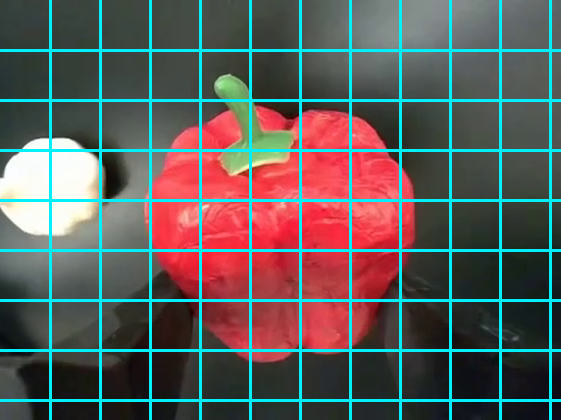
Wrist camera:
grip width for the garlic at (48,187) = 0.04 metres
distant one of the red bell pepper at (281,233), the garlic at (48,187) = the garlic
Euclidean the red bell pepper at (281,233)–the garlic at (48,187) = 0.11 metres
